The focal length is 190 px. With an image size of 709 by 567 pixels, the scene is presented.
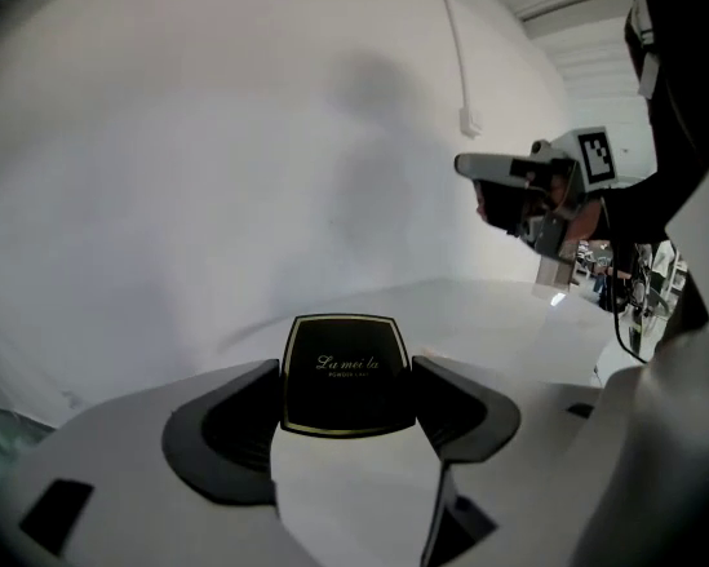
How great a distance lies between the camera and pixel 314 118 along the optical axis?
357 mm

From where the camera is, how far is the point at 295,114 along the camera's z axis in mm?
338

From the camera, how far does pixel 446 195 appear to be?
572 millimetres

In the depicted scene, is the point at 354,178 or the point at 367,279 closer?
the point at 354,178

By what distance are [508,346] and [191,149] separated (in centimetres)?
79.2

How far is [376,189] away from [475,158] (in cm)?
33.7

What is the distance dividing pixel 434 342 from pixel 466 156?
0.327m

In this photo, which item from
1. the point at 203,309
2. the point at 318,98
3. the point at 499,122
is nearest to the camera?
the point at 318,98

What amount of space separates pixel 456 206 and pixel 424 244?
0.637ft

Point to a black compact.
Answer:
(339, 372)

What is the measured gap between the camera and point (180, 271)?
0.369 metres

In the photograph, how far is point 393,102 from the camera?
0.399 m

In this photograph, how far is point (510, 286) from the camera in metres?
0.630

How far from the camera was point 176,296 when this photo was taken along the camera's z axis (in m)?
0.382

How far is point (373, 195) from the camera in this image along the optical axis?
19.15 inches

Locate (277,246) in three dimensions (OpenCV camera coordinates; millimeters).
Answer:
(-187, -89, 442)

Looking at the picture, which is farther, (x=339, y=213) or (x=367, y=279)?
(x=367, y=279)

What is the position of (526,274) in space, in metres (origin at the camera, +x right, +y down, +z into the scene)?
(1.053, -0.034, 0.979)
